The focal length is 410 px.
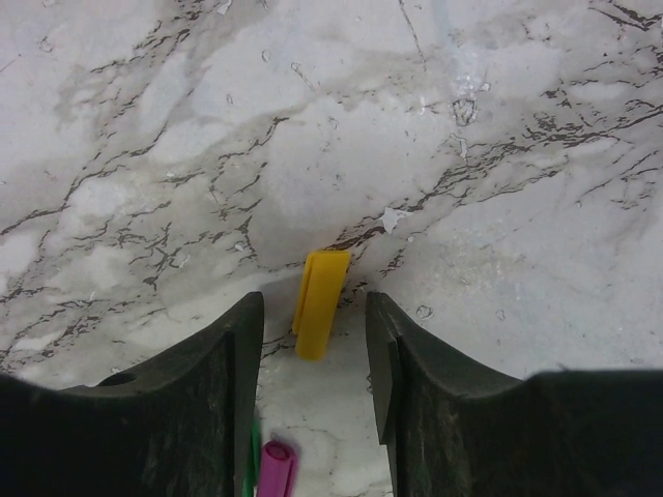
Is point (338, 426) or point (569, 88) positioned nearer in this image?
point (569, 88)

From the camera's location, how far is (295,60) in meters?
0.135

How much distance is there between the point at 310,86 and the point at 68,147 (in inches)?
3.47

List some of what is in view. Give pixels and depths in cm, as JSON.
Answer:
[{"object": "yellow cap", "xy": [319, 302], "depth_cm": 14.5}, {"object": "magenta cap", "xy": [275, 469], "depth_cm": 15.8}]

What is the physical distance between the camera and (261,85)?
13.7 centimetres

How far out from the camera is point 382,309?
12.1cm

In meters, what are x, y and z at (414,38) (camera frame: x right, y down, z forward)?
(0.027, -0.069, 0.132)

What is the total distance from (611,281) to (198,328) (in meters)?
0.155

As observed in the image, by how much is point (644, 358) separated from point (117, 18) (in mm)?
225

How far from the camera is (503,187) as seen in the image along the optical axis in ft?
0.465

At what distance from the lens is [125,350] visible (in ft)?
0.522

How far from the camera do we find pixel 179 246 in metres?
0.150

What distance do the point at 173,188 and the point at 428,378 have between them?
0.370ft

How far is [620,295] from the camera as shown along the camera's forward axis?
0.487ft

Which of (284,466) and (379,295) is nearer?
(379,295)

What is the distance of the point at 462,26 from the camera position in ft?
0.430

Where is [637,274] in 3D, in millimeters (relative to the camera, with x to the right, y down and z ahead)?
(111, 9, 147)

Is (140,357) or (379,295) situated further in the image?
(140,357)
